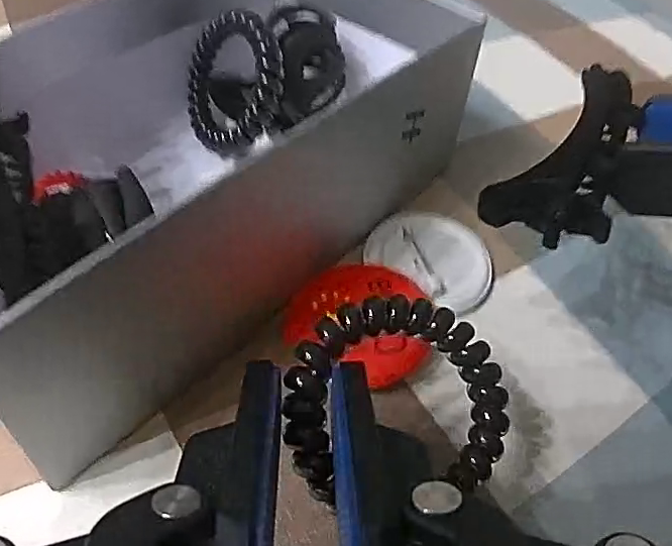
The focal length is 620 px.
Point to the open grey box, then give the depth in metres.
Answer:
(203, 287), 0.141 metres

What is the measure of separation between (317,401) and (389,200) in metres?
0.10

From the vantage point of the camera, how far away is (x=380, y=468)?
0.300 feet

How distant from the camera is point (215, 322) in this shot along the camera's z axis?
0.15 meters

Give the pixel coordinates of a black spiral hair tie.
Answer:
[410, 377]

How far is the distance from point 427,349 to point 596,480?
6.3 cm

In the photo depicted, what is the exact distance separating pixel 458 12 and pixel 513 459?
0.14 metres

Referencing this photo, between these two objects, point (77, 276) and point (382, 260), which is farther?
point (382, 260)

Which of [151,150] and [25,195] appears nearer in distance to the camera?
[25,195]

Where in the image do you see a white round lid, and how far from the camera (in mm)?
[430, 261], 199 mm

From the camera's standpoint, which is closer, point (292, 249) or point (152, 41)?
point (292, 249)

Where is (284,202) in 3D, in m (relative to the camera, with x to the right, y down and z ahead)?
(-0.012, -0.017, 0.148)

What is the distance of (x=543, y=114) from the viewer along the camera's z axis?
10.70 inches

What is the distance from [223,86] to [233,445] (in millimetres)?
157

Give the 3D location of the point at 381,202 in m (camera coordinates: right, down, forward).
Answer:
(0.015, -0.022, 0.197)

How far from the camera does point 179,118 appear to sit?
0.732ft

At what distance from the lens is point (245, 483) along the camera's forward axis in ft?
0.28

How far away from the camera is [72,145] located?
198 millimetres

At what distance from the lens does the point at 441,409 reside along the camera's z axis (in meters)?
0.17

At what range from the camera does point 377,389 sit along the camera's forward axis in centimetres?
17.0
